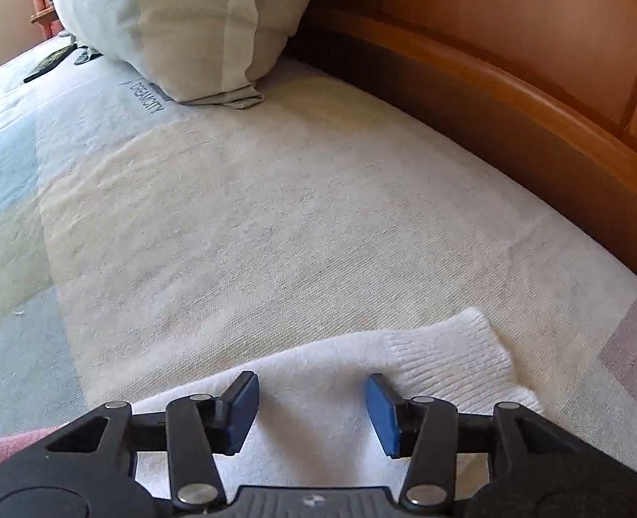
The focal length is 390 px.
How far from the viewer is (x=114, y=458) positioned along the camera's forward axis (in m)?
0.06

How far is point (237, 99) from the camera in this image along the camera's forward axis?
34.2cm

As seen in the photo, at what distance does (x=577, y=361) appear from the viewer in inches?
6.52

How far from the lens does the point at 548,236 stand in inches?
9.01

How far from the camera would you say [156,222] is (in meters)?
0.24

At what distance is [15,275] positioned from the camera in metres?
0.21

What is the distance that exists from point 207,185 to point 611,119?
0.29 m

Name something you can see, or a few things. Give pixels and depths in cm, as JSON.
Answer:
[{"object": "pillow", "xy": [182, 12], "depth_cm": 28.2}]

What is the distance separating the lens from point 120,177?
274 millimetres

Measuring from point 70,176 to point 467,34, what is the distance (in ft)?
1.15

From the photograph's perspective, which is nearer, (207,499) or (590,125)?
(207,499)

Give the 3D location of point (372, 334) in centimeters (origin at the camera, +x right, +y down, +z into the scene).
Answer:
(2.5, 3.4, 17.5)

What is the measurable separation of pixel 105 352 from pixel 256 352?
0.08 metres

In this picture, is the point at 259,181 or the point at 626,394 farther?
the point at 259,181

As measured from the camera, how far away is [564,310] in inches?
7.39

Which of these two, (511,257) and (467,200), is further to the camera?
(467,200)

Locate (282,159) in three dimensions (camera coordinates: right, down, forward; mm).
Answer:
(-27, -73, 278)

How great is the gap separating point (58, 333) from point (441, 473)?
0.21 meters
